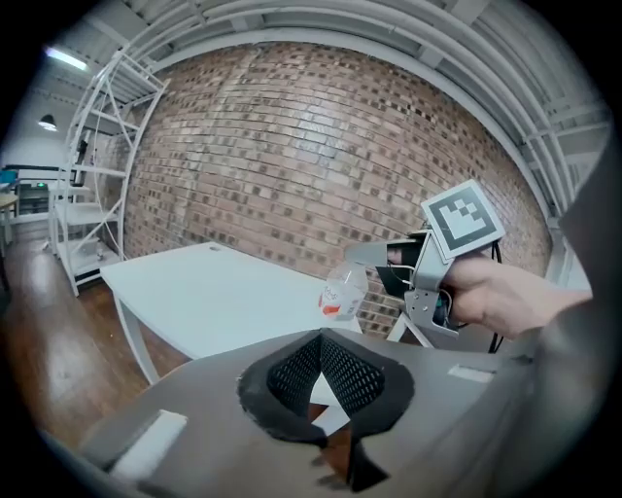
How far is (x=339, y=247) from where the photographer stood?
0.757 m

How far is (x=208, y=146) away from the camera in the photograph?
669 mm

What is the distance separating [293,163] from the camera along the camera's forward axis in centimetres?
68.9

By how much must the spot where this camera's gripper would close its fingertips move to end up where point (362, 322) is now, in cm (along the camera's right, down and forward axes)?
(28.5, 38.9, 71.8)

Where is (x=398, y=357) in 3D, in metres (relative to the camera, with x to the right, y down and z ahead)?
(0.048, 0.060, 0.065)

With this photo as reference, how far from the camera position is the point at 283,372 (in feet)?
0.214

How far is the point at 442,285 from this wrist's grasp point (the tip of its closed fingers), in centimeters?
12.7

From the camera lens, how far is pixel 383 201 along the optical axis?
27.90 inches

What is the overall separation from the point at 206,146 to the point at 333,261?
1.050 meters

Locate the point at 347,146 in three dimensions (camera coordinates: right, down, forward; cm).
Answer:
(17.2, -55.0, 66.4)

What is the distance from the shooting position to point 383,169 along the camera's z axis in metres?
0.678

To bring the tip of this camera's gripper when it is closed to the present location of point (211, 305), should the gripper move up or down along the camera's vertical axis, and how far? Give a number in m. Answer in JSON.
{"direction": "down", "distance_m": 0.091}

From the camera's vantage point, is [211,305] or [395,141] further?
[395,141]

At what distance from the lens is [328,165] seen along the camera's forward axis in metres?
0.687

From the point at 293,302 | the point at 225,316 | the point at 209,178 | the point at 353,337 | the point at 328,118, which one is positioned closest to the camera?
the point at 353,337

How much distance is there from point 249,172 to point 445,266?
877 millimetres

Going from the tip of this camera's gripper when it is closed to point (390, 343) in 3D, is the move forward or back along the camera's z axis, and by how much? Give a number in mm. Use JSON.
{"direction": "back", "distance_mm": 26}

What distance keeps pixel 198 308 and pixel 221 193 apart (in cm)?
68.6

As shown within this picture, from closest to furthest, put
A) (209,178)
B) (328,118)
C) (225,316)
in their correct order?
1. (225,316)
2. (328,118)
3. (209,178)

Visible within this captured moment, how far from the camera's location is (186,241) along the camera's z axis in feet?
2.549

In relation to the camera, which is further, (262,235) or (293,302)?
(262,235)

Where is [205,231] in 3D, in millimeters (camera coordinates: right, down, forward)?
(-660, -115, 763)

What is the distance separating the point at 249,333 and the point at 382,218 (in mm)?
758

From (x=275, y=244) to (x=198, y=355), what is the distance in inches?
24.26

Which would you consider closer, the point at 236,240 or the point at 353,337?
the point at 353,337

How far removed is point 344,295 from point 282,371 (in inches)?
6.68

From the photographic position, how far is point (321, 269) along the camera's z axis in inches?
30.72
